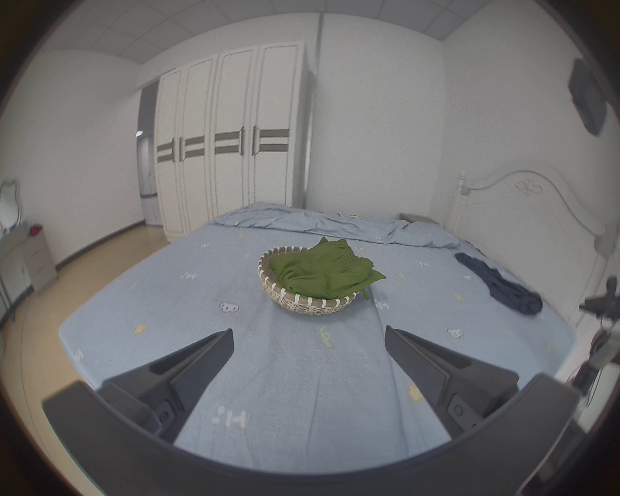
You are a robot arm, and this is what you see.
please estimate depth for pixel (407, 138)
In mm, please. 1501 mm.
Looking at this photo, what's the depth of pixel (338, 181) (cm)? 178.3 cm.
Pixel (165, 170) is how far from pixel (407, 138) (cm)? 266.0 cm.
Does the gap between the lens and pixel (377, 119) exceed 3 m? No.
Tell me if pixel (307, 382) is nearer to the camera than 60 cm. Yes.
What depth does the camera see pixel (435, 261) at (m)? 0.732 m.
